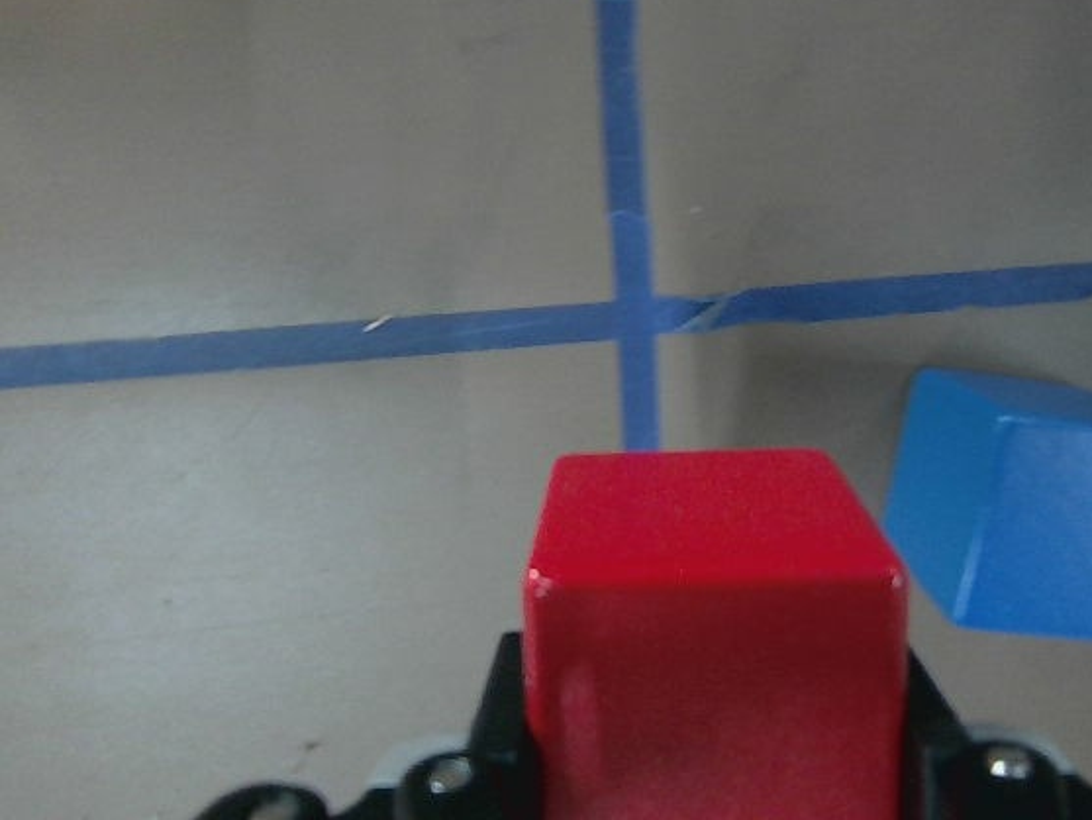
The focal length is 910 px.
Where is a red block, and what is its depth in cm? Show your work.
Position in the image: (716, 595)
Opposite edges: (524, 635), (904, 635)
Span in the image = 904 - 524 = 380 px
True span: about 5.3 cm
Distance from the camera = focal length * true span / span in the image = 910 * 5.3 / 380 = 12.7 cm
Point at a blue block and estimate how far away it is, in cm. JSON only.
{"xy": [1043, 501], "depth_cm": 19.4}
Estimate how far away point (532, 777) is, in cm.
12.5
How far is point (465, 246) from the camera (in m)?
0.23
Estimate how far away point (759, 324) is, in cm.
23.5
